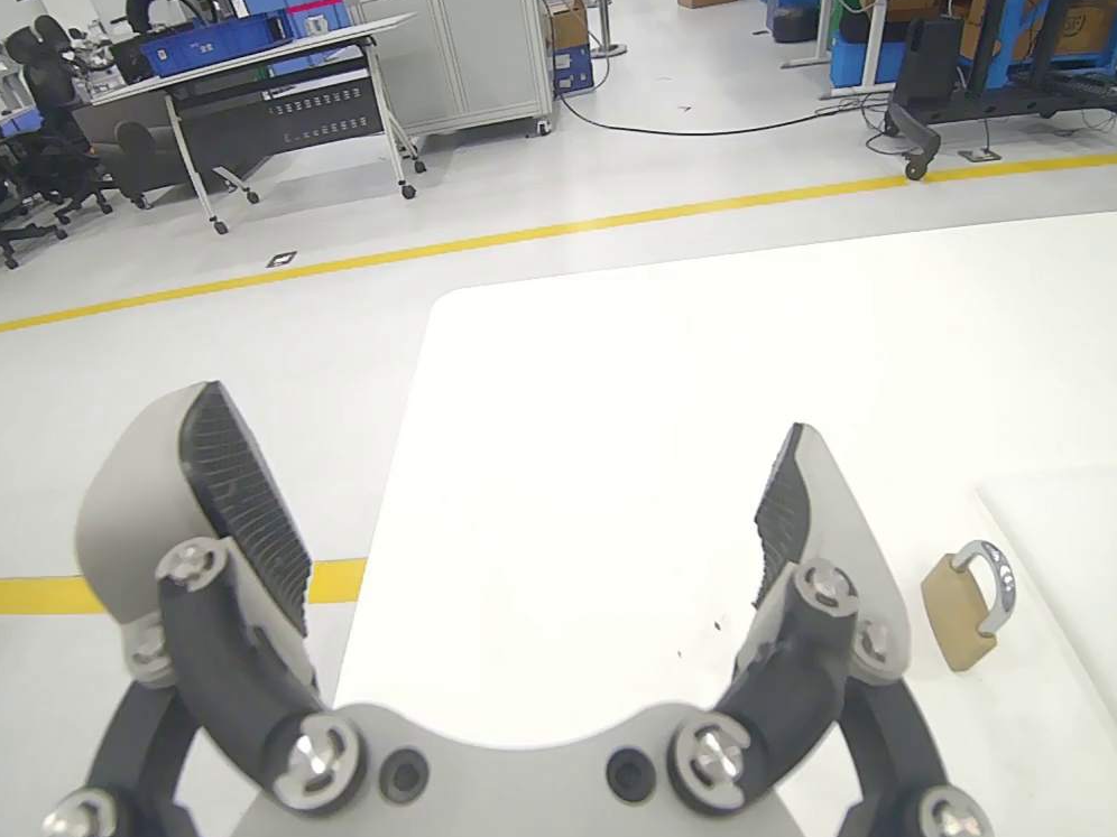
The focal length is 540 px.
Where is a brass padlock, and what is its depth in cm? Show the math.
Location: (962, 625)
Endpoints: (948, 555), (994, 646)
Apparent size = sqrt((994 - 948)**2 + (646 - 555)**2) = 102 px
Actual size ~ 4.2 cm
Depth = focal length * actual size / apparent size = 540 * 4.2 / 102 = 22.2 cm
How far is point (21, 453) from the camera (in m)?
1.695
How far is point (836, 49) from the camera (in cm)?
257.7
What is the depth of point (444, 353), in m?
0.471
